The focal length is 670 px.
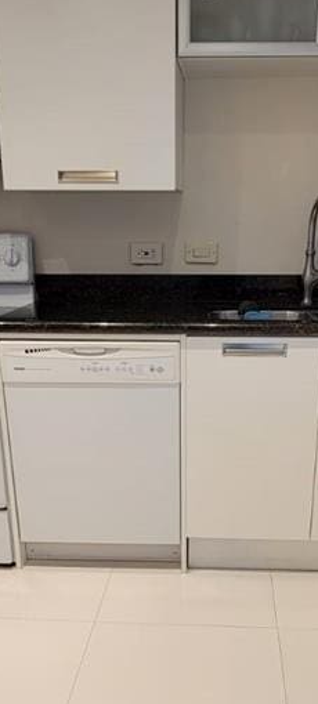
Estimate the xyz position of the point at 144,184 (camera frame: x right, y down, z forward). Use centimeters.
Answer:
(-4, -52, 237)

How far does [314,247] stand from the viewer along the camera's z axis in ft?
8.48

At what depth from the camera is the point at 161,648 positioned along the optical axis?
6.04ft

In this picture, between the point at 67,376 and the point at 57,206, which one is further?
the point at 57,206

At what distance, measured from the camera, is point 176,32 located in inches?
89.7

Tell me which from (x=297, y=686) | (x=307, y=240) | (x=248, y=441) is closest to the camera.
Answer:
(x=297, y=686)

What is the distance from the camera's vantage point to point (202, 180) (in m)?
2.67

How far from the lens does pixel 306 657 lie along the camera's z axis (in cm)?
178

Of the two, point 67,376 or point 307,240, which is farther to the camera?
point 307,240

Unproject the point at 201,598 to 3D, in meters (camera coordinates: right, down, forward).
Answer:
(0.14, 0.83, 2.12)

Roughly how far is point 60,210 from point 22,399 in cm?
86

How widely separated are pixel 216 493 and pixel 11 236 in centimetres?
122

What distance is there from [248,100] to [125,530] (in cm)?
160

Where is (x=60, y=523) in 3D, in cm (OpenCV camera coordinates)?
(-35, 61, 230)

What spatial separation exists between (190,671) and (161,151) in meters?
1.63

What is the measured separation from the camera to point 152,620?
1.99 meters

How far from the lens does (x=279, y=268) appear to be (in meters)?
2.68

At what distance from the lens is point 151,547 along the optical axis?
2.34 metres

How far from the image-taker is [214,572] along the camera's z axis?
2.31 m

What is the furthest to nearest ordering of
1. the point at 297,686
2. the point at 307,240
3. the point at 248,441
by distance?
the point at 307,240, the point at 248,441, the point at 297,686

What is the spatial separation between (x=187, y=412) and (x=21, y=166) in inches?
38.8

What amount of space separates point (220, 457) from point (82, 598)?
658mm
